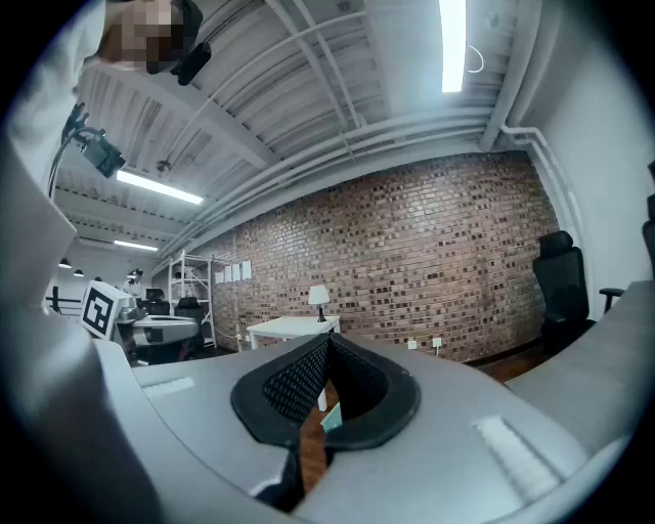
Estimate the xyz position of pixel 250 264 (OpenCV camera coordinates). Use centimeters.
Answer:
(-125.0, 11.1, 224.9)

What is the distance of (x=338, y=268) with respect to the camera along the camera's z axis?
1725 millimetres

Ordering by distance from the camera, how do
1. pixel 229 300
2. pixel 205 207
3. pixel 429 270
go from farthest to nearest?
pixel 205 207, pixel 229 300, pixel 429 270

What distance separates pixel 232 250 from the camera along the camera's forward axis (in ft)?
8.12

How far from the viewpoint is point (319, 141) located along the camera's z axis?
70.13 inches

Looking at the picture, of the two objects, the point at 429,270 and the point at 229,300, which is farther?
the point at 229,300

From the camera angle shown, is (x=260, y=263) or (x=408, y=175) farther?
(x=260, y=263)

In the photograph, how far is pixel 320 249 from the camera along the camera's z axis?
6.032 feet

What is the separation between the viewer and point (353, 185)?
5.902 feet

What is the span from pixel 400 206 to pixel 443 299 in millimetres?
1064

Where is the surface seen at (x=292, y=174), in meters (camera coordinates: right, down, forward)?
(-0.467, -1.021, 1.732)

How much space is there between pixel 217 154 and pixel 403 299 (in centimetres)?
290.4

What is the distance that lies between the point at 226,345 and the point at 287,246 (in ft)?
7.33

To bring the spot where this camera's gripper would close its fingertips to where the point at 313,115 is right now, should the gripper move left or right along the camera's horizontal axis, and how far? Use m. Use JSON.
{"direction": "left", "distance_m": 0.184}

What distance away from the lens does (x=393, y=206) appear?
62.38 inches

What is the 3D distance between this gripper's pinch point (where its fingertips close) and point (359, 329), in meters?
1.64

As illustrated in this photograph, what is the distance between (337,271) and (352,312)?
482 millimetres

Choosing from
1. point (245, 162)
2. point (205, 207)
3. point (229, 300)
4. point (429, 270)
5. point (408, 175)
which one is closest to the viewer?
point (429, 270)

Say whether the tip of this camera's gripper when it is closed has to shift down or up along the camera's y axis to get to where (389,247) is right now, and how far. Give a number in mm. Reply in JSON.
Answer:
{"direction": "up", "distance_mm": 161}

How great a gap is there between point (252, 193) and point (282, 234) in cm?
74.2

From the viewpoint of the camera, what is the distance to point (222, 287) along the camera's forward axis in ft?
8.11

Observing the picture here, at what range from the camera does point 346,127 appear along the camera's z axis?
135.0 cm

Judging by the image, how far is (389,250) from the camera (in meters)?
1.55

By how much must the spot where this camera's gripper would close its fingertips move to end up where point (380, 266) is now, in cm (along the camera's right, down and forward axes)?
(52.9, 4.2, 145.3)

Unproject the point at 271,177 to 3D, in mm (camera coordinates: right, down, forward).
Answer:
(-852, -1166, 2020)

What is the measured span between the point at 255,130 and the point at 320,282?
207.4cm

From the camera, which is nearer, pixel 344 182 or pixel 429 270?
pixel 429 270
